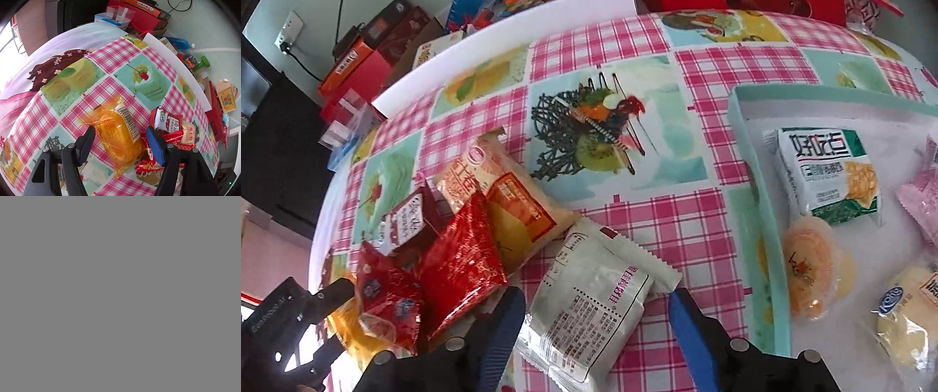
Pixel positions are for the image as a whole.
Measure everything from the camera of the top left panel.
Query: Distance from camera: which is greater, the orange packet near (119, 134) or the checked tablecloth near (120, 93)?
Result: checked tablecloth
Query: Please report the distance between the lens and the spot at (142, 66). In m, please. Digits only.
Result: 0.205
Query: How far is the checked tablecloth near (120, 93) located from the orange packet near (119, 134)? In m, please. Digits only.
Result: 0.080
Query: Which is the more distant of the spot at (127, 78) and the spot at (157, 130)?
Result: spot at (127, 78)
